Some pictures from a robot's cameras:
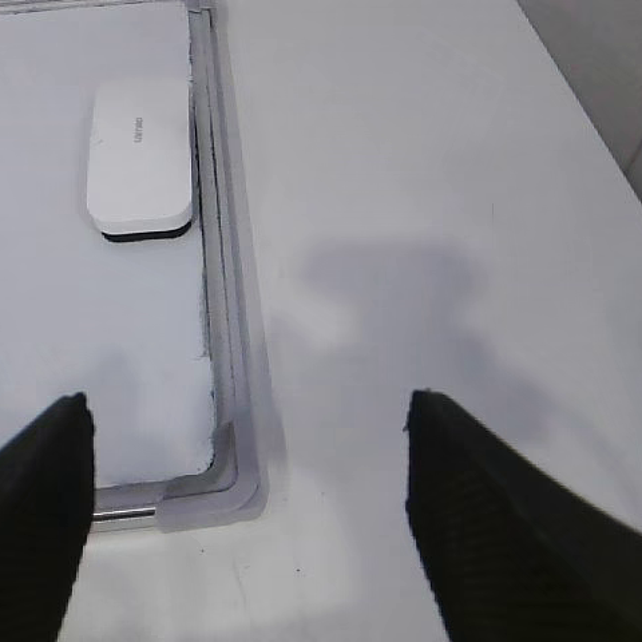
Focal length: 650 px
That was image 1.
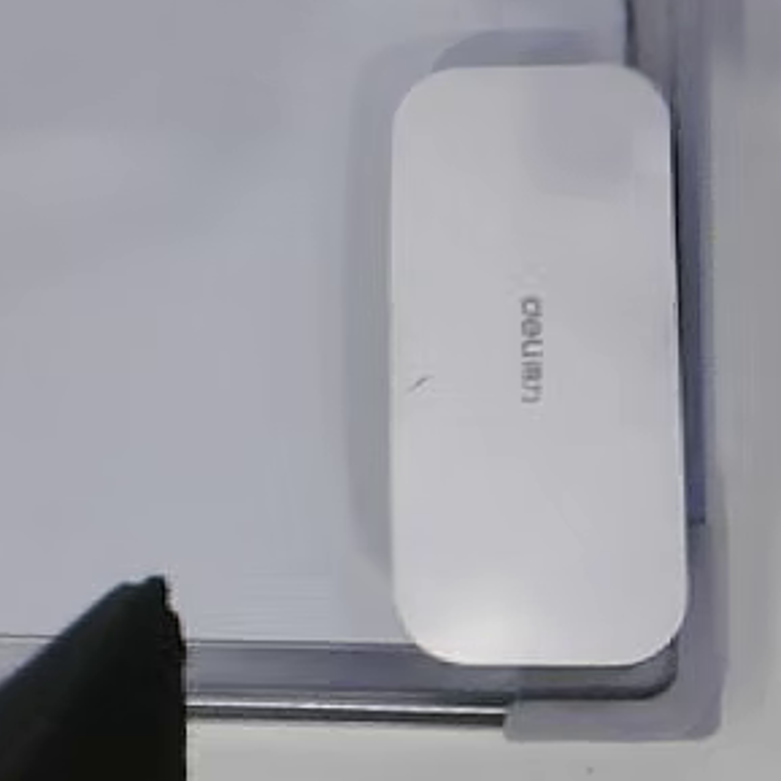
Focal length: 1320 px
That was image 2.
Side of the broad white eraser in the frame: right.
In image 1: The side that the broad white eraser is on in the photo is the left.
